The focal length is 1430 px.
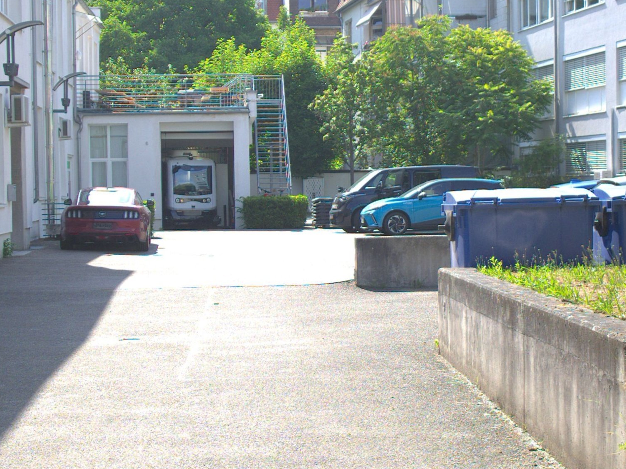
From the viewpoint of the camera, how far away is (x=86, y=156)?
46747 millimetres

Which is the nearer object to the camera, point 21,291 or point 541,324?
point 541,324

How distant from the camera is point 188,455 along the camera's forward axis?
26.9 ft

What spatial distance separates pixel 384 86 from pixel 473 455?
152 feet

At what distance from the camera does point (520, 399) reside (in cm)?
880

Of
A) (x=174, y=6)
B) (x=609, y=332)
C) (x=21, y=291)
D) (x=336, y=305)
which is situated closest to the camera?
(x=609, y=332)

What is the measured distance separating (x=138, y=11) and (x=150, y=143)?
31.5 metres

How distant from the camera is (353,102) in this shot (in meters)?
53.1

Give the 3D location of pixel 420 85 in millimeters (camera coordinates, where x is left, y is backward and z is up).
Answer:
(-4082, -54575, 5634)

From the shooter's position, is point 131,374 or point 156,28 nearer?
point 131,374

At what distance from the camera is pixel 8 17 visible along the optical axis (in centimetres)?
2644

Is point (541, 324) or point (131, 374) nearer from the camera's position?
point (541, 324)

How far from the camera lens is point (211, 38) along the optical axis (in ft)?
250

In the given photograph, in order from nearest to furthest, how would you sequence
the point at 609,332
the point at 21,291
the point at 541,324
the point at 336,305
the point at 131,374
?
the point at 609,332
the point at 541,324
the point at 131,374
the point at 336,305
the point at 21,291

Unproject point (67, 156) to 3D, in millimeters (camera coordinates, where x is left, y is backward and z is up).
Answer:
(7084, -41152, 2251)

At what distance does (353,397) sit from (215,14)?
2731 inches

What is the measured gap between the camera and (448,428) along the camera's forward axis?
8896 mm

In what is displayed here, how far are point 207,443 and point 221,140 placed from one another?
1768 inches

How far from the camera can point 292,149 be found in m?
56.2

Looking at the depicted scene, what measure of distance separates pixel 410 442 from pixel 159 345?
592cm

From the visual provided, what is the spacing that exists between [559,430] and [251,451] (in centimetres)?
177

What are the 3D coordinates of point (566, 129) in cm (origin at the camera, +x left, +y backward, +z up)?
(-973, -5522, 400)

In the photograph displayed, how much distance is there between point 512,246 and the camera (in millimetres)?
11768
